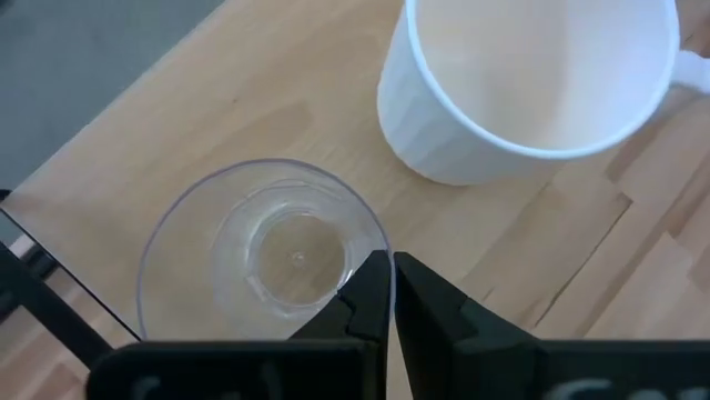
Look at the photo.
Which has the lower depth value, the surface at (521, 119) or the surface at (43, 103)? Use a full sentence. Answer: Looking at the surface at (521, 119) and the surface at (43, 103), what sits nearer the lens is the surface at (521, 119).
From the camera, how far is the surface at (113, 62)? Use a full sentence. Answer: The surface at (113, 62) is at a depth of 109.8 cm.
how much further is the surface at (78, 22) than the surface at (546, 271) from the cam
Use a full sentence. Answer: The surface at (78, 22) is more remote from the camera than the surface at (546, 271) by 75.5 cm.
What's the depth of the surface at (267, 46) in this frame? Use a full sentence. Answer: The surface at (267, 46) lies at roughly 19.2 cm from the camera.
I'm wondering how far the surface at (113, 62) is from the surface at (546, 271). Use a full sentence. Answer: The distance separating the surface at (546, 271) and the surface at (113, 62) is roughly 130.3 cm.
